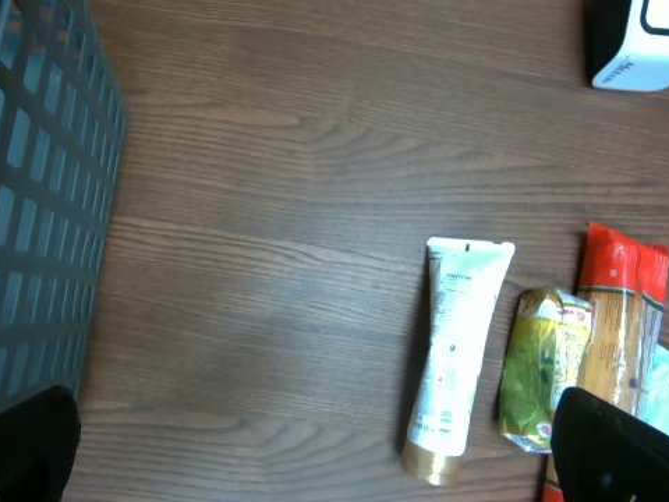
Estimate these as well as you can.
### Estimate, in the real 3D scene, the distance from the tube at <460, 354> to the spot at pixel <180, 296>. [millimeters] Tell me briefly.
249 mm or so.

### camera to the tube at <460, 354> distance pls
[millimeters] Tell me briefly.
386 mm or so.

### From this vantage point, how far off is the scanner at <650, 41>, in millimeters? Answer in a sentence.
It's 436 mm away.

### Which is nearer to the camera, would you say: the spot at pixel <106, 435> or the spot at pixel <491, 335>? Answer in a sentence.
I'd say the spot at pixel <106, 435>.

### Does the spot at pixel <304, 246> appear closer to the camera than the spot at pixel <32, 379> in this picture? (Y/N)
N

### What distance is the spot at pixel <400, 384> from the camera at, in millimeters? Tell me briefly.
421 mm or so.

### Estimate the camera's range to the spot at pixel <180, 296>. [millimeters] Tell me briefly.
Around 400 mm.

